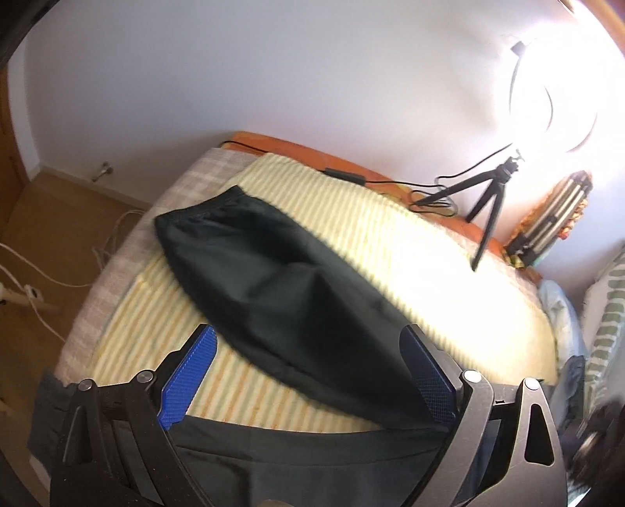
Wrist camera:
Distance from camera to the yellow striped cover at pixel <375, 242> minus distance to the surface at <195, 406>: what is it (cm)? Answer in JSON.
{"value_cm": 13.6}
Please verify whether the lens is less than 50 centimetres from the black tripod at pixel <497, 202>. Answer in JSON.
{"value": true}
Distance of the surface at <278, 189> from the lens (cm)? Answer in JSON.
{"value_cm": 30.3}
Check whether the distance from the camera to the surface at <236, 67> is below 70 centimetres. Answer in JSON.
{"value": true}
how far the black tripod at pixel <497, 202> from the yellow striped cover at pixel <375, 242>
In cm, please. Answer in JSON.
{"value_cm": 24.6}
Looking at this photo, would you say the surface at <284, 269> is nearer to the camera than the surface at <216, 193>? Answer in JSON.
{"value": true}
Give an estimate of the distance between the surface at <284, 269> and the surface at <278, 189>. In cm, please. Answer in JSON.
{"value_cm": 13.8}
